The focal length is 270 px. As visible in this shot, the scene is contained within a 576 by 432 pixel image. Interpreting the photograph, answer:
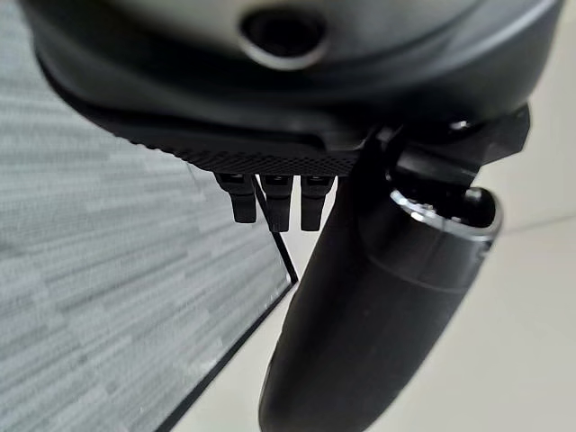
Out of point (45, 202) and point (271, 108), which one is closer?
point (271, 108)

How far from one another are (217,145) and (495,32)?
0.056m

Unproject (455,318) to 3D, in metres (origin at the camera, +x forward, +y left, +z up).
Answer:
(0.566, -0.320, -0.190)

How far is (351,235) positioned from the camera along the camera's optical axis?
6.0 centimetres

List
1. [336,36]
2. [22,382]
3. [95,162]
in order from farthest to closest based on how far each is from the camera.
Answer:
[95,162]
[22,382]
[336,36]

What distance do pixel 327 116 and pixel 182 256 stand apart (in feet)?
2.839

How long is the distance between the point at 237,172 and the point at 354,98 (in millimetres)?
47

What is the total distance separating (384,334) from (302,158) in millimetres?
45

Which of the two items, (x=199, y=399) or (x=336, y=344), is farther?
(x=199, y=399)

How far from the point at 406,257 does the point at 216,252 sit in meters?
0.923

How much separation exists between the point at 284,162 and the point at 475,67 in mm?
43

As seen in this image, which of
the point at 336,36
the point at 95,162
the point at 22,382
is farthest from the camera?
the point at 95,162

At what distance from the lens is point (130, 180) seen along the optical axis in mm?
760

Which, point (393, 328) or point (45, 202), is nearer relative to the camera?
point (393, 328)

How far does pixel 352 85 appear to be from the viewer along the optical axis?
5.2 cm

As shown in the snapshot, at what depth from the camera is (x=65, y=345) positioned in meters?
0.551

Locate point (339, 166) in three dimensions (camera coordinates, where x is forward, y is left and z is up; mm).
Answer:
(70, -10, 15)

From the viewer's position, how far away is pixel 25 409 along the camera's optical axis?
0.479 m

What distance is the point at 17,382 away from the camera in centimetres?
47.9

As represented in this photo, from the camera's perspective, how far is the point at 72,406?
53.6cm

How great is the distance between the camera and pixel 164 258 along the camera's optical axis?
781 mm

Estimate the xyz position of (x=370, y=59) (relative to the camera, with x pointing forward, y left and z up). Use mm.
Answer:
(49, -13, 30)

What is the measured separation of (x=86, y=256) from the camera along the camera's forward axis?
2.036ft
